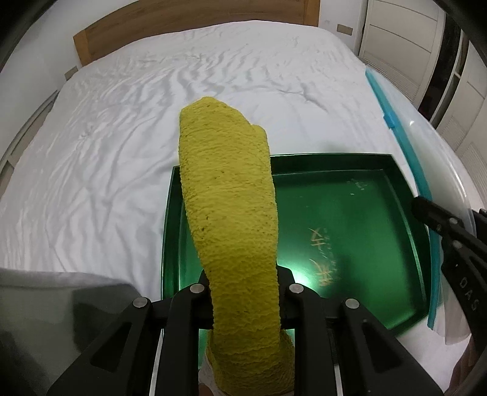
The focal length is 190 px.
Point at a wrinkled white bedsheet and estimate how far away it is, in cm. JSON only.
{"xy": [83, 201], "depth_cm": 19.8}
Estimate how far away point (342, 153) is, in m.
0.20
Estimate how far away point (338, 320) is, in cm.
6.4
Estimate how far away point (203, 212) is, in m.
0.08
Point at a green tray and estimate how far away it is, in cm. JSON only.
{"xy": [350, 235], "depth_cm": 18.0}
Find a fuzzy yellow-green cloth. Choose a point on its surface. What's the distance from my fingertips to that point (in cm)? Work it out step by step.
Where the fingertips would meet: pixel (244, 256), depth ~ 13.1 cm
Fuzzy yellow-green cloth: pixel (224, 153), depth ~ 8.2 cm
Forward = object depth - fingertip depth = 8.2 - 13.1 = -4.9 cm
Right of the fingertips ~ -0.9 cm
Down from the fingertips ~ -5.9 cm
Straight-line distance = sqrt(forward**2 + right**2 + down**2) = sqrt((-4.9)**2 + (-0.9)**2 + (-5.9)**2) = 7.7 cm
